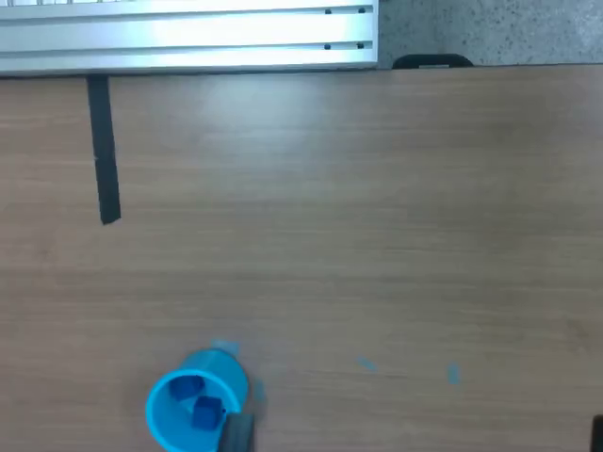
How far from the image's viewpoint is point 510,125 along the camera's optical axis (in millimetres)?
570

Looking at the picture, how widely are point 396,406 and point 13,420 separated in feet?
1.494

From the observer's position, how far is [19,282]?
26.12 inches

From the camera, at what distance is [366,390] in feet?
2.100

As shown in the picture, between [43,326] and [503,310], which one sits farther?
[43,326]

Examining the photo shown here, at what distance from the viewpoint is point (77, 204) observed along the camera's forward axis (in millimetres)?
638

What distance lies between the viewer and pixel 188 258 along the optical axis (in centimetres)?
63.5

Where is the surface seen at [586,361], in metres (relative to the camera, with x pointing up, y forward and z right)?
(-0.139, 0.606, 0.297)

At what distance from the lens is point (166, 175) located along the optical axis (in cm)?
62.0

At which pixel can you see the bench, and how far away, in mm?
(377,234), 605 mm

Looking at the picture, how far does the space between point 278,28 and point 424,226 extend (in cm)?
24.4

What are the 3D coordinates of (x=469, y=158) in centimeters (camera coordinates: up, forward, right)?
(6.9, 58.0, 17.0)

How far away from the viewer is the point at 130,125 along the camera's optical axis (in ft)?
2.014

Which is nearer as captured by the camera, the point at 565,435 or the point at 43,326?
the point at 565,435

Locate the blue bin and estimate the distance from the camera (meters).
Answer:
(195, 411), 0.634 meters

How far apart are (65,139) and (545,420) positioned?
0.597 meters

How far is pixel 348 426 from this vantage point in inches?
25.63

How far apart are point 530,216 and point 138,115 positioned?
41.8 cm
